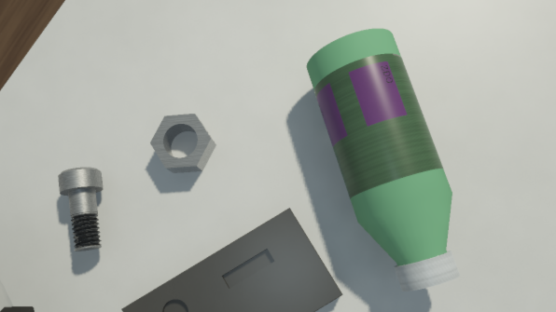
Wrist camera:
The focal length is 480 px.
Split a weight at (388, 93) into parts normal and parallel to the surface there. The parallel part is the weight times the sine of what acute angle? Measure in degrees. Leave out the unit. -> 15
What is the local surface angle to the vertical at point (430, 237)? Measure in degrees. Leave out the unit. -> 62
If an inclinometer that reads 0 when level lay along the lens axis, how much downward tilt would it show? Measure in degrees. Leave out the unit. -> 77
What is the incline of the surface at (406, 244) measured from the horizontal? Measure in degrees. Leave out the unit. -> 38
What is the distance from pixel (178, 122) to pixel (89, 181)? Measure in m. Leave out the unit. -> 0.06
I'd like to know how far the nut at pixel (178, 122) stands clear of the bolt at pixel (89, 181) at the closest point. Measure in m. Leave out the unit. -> 0.04
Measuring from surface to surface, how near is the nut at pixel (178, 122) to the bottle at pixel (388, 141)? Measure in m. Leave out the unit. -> 0.07
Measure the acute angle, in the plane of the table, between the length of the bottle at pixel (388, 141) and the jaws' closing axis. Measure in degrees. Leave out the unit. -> 75
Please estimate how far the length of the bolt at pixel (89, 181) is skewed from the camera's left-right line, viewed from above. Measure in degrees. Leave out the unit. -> 80
